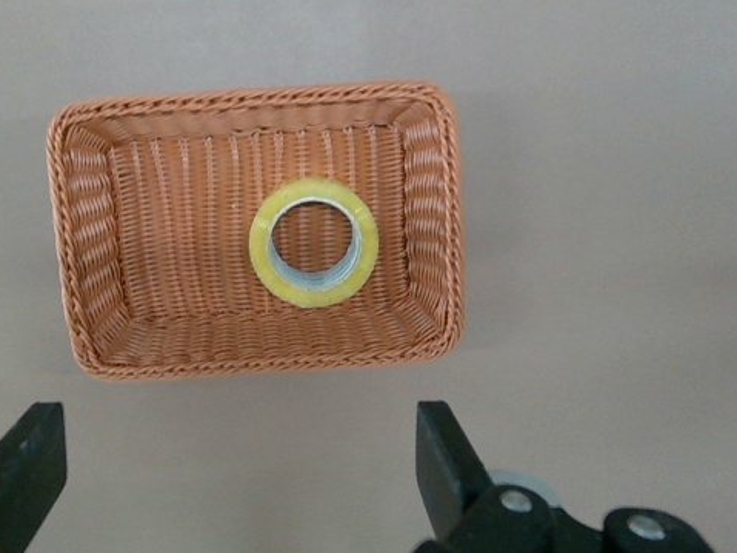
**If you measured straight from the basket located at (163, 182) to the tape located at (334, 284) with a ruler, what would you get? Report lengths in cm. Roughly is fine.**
18

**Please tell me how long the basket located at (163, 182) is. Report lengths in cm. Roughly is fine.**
34

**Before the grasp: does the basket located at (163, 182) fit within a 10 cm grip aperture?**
No

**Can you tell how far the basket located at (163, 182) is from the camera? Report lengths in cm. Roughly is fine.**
55

